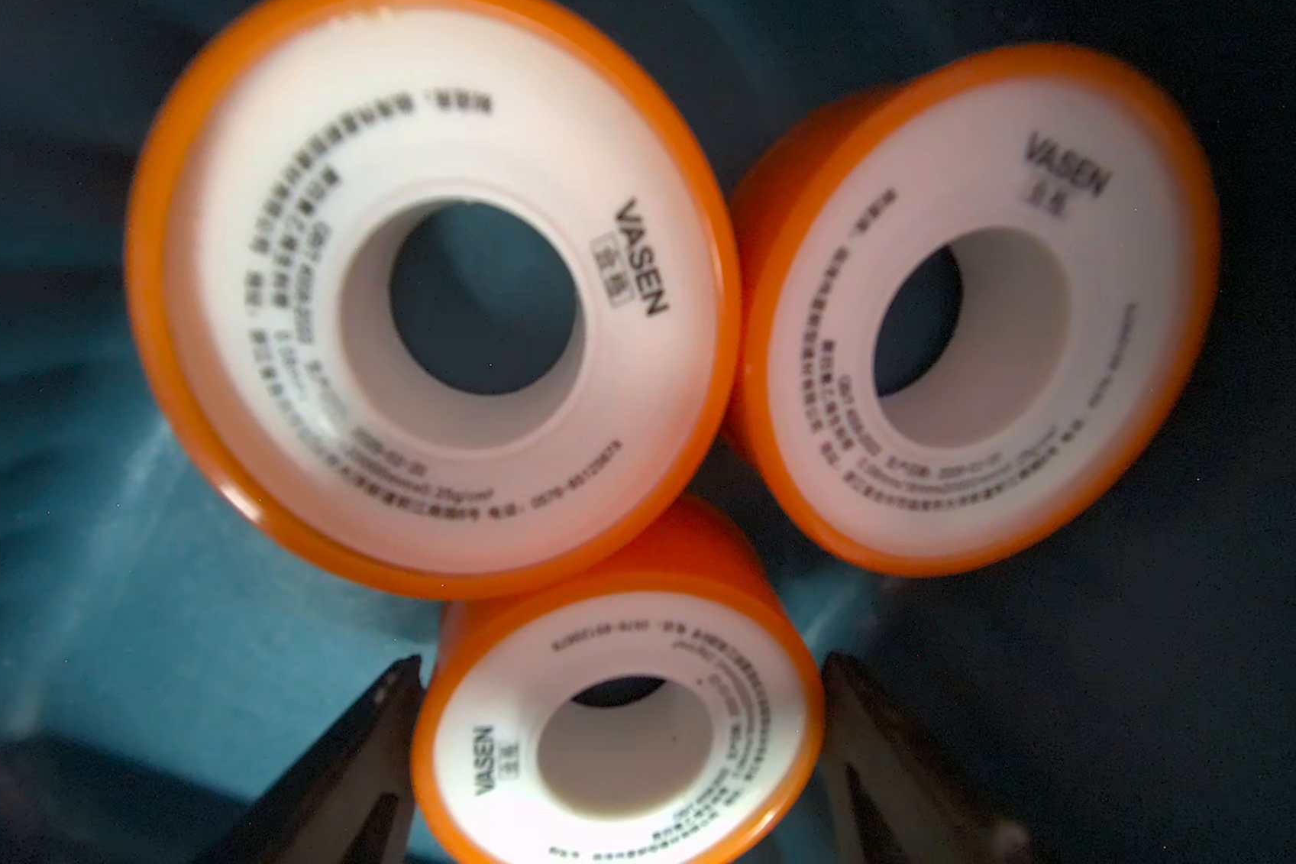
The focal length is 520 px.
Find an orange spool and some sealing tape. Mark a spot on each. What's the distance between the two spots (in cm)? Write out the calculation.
Orange spool: at (673, 776), depth ≈ 9.0 cm
Sealing tape: at (399, 92), depth ≈ 5.6 cm
Offset across the image ≈ 9.8 cm
Depth offset = 9.0 - 5.6 = 3.4 cm
Straight-line distance = √(offset across the image² + depth offset²) = √(9.8² + 3.4²) = 10.4 cm
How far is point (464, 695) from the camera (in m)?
0.077
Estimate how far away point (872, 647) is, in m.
0.114
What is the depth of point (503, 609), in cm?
7.6
